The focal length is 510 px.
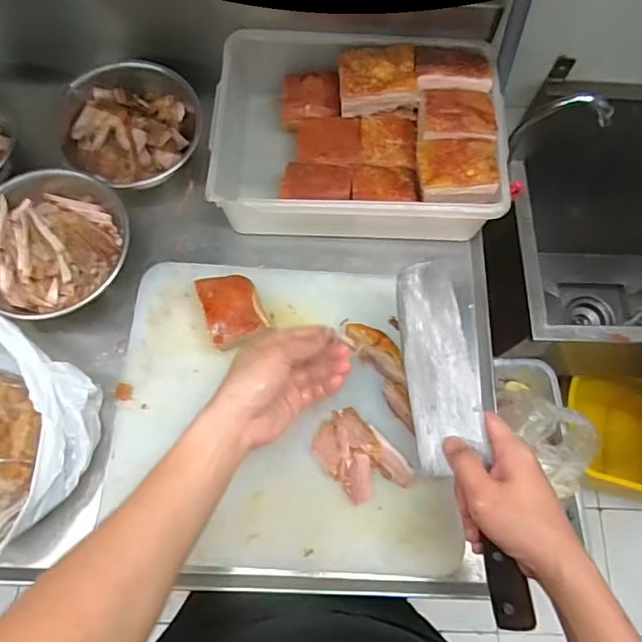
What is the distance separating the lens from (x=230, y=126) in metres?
0.73

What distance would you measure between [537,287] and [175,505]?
659mm

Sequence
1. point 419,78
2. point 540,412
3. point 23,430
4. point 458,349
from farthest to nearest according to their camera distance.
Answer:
point 540,412, point 419,78, point 23,430, point 458,349

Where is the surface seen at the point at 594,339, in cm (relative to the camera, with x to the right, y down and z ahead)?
(43.0, 2.9, 80.8)

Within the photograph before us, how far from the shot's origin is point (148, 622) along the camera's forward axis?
1.216 feet

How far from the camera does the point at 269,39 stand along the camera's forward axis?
27.07 inches

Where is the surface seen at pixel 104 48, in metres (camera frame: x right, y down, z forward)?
(-0.319, -0.401, 0.756)

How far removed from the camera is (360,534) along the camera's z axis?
1.809ft

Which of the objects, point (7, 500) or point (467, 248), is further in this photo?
point (467, 248)

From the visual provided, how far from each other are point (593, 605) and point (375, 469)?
240mm

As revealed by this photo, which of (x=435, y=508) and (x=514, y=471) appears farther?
(x=435, y=508)

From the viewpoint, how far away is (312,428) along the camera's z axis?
585 millimetres

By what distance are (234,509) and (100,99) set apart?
55.1 cm

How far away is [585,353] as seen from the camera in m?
1.47

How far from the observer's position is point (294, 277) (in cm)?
65.5

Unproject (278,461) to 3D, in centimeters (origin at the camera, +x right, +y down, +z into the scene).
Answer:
(-4.7, 15.7, 57.3)

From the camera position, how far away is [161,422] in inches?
22.97

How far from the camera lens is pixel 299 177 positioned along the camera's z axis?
26.02 inches

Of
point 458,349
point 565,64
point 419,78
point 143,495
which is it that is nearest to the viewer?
point 143,495

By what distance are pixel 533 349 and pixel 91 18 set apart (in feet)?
3.10

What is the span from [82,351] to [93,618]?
37.0 centimetres

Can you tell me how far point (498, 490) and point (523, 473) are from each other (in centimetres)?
2.5

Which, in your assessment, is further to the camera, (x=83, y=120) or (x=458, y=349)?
(x=83, y=120)
